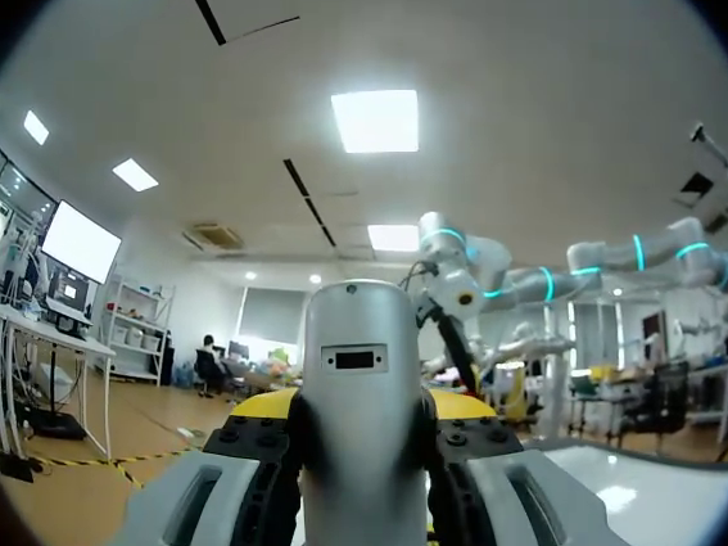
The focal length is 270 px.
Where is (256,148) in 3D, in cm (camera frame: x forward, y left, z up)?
(214.8, 98.0, 112.9)

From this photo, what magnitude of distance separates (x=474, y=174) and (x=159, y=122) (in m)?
3.00

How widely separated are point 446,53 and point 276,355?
2.55 metres

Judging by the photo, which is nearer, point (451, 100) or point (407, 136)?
point (451, 100)

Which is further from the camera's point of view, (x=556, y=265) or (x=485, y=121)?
(x=556, y=265)

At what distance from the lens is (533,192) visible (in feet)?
7.39

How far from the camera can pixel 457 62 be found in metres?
1.26

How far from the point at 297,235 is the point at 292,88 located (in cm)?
230.8

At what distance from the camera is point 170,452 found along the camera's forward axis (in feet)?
4.36

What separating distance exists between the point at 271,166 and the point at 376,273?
2.53 metres

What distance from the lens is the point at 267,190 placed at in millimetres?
2753

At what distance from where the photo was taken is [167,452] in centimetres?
130.8

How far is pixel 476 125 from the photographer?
5.651 feet

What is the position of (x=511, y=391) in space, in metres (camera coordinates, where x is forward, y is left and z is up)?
(3.653, -2.390, -1.918)

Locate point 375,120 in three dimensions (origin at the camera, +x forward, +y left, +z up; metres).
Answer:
(1.724, -0.079, 1.090)

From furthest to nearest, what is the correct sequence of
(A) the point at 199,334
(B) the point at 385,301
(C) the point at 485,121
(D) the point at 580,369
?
(A) the point at 199,334, (D) the point at 580,369, (C) the point at 485,121, (B) the point at 385,301

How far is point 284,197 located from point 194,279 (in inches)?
121.93

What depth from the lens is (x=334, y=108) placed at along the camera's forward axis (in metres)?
1.64

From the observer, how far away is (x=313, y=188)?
8.791 ft

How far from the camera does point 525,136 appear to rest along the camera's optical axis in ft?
5.55

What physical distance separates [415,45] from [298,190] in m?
1.89

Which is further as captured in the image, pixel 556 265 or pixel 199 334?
pixel 199 334

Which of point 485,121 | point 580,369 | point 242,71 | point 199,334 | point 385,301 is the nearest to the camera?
point 385,301
